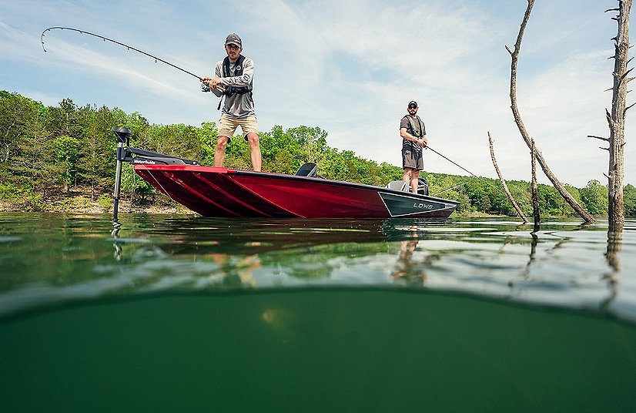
[request] the depth at the trolling motor in metres? Just the number.
[reply] 5.03
[request] The trolling motor shaft seen at (120, 159) vs pixel (266, 183), which is nearer the lens?
[reply] trolling motor shaft seen at (120, 159)
[request] How far is the trolling motor shaft seen at (120, 159) from the trolling motor seen at (137, 159) in metres? Just the number.
[reply] 0.48
[request] Find the real distance, not the image one, between pixel (21, 346) and pixel (363, 298). Give it in metres. Just the number.
[reply] 1.42
